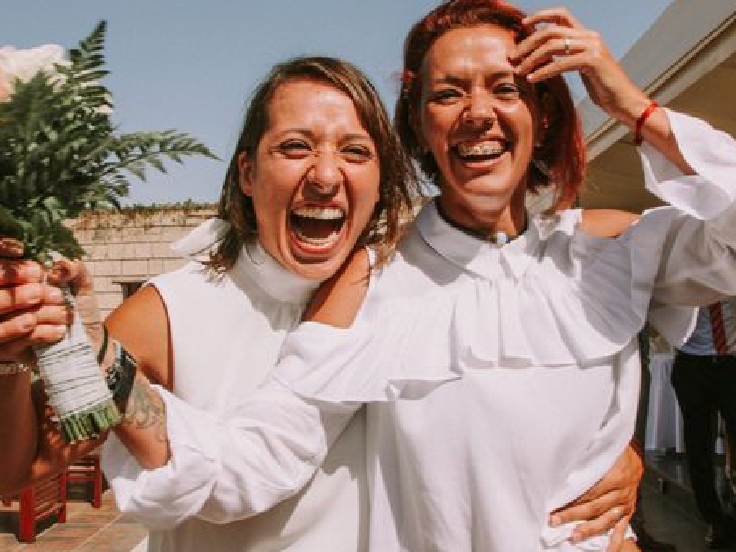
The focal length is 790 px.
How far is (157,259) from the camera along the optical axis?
13800 mm

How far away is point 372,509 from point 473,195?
2.31 ft

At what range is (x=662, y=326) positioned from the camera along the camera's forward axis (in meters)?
1.82

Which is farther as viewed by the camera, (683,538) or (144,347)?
(683,538)

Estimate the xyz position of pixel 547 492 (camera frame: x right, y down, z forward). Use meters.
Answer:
(0.35, 0.43, 1.57)

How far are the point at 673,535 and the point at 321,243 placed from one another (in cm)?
531

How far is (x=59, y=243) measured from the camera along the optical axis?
1.24 meters

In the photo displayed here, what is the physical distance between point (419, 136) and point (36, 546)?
221 inches

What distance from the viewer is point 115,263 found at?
13799 millimetres

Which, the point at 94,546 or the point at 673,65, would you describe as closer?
the point at 673,65

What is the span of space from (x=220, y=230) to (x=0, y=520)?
20.7ft

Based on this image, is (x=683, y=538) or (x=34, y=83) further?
(x=683, y=538)

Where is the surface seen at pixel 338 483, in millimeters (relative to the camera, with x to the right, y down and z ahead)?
(-59, 423, 1637)

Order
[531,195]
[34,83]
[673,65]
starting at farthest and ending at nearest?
[673,65] > [531,195] > [34,83]

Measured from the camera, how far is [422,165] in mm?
2055

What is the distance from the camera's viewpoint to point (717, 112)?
5.59m

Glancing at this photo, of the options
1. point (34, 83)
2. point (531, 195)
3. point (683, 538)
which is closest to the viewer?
point (34, 83)

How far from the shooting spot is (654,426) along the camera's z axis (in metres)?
8.27

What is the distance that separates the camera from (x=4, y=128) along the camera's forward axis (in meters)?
1.14

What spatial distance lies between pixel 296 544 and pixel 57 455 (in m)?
0.52

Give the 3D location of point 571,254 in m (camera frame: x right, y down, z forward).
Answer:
(0.47, -0.05, 1.81)

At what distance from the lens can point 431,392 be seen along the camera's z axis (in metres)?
1.59

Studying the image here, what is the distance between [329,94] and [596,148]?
539 centimetres
